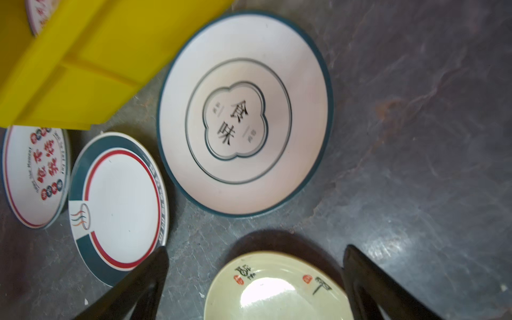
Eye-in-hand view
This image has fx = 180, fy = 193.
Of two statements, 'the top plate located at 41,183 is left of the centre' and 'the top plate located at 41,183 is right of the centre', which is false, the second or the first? the second
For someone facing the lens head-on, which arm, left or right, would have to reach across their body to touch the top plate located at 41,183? left
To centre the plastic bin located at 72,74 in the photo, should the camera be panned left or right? left
